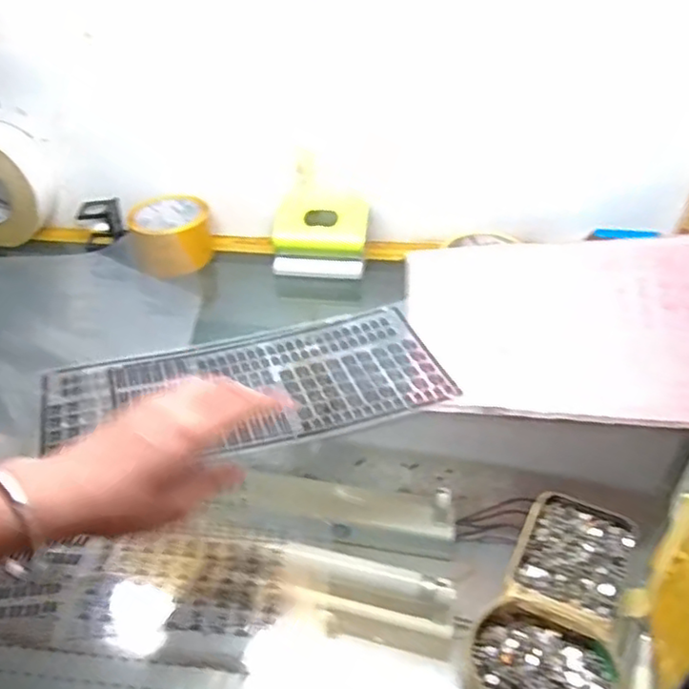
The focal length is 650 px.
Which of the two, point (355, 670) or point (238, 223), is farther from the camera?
point (238, 223)

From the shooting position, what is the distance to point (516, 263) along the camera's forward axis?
2.348 feet

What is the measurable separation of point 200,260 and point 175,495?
0.47 m

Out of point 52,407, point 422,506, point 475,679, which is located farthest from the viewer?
point 422,506

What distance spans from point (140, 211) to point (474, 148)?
436 millimetres

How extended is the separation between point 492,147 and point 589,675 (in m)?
0.66

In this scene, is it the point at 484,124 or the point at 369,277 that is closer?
the point at 369,277

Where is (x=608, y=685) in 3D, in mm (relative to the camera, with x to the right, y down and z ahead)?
(142, 190, 374)

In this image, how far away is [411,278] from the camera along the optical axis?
70.6 centimetres

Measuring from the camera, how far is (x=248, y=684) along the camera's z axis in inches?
21.22

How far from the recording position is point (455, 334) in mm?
659

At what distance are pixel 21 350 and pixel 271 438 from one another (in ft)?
1.26

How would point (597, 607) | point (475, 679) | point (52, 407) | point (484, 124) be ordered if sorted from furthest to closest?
point (484, 124), point (52, 407), point (597, 607), point (475, 679)

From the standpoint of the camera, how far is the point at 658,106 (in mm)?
766

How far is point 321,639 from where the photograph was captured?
560mm

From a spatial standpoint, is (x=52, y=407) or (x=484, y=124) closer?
(x=52, y=407)

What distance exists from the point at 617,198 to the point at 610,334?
0.23 m

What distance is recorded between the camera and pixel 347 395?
0.58 m

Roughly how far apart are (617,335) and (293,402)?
30.2 cm

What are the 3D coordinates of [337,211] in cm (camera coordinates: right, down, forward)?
(-1.4, -14.3, 73.1)

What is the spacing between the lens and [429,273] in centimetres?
70.9

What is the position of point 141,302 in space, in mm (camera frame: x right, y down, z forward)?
(-259, -51, 788)

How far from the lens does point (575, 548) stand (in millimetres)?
447
